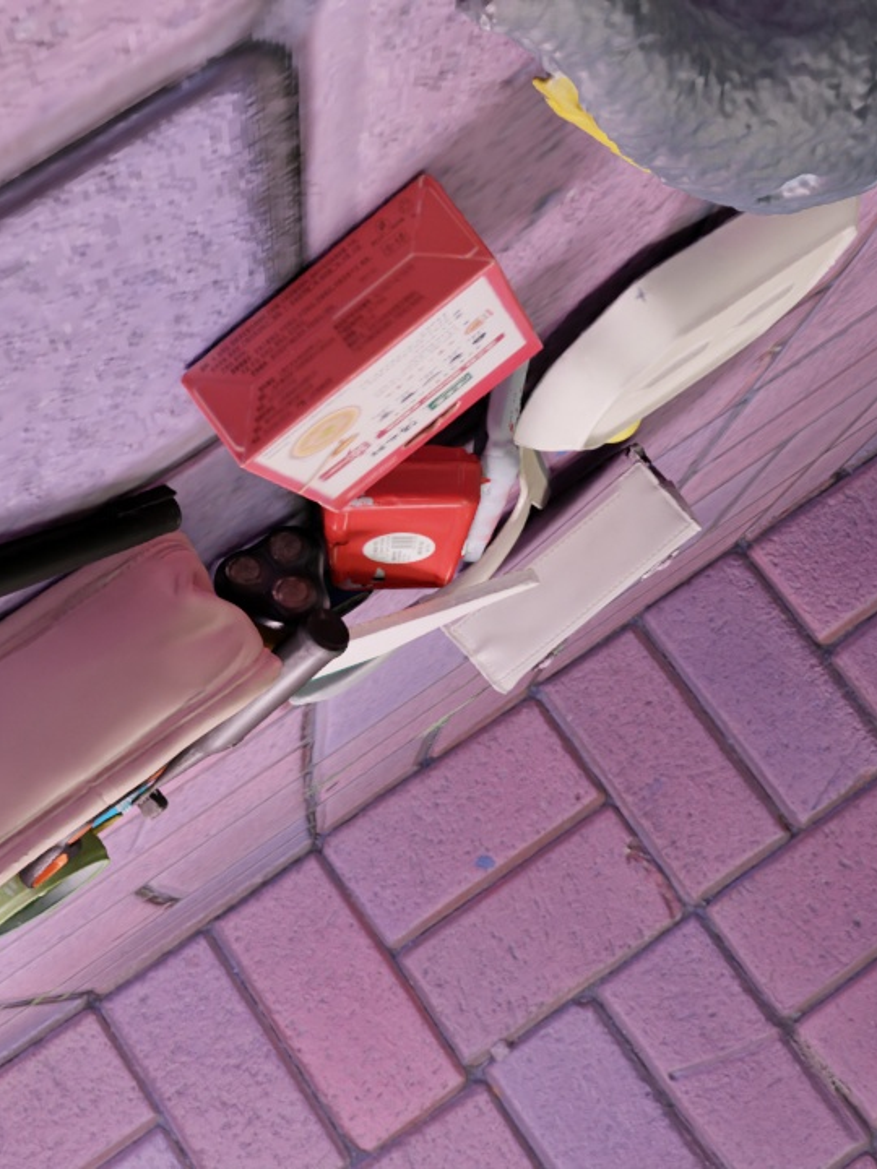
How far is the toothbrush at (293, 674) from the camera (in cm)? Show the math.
Edges: (144, 815), (341, 618)
Physical span across the line of sight: about 14.9 cm
Apparent span = sqrt((341 - 144)^2 + (815 - 618)^2) = 279 px
Focal length: about 1490 px
Depth = focal length * physical span / apparent span = 1490 * 14.9 / 279 = 79.6 cm
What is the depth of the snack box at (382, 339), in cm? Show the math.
Edges: (234, 460), (491, 252)
Physical span across the line of sight: about 12.6 cm
Apparent span = sqrt((491 - 234)^2 + (460 - 252)^2) = 331 px
Depth = focal length * physical span / apparent span = 1490 * 12.6 / 331 = 56.7 cm
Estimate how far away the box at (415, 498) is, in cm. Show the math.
Edges: (524, 366), (336, 586)
Physical span across the line of sight: about 15.1 cm
Apparent span = sqrt((524 - 336)^2 + (586 - 366)^2) = 289 px
Depth = focal length * physical span / apparent span = 1490 * 15.1 / 289 = 77.9 cm
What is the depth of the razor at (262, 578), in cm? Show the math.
Edges: (220, 598), (315, 539)
Physical span across the line of sight: about 6.2 cm
Apparent span = sqrt((315 - 220)^2 + (598 - 539)^2) = 112 px
Depth = focal length * physical span / apparent span = 1490 * 6.2 / 112 = 82.5 cm
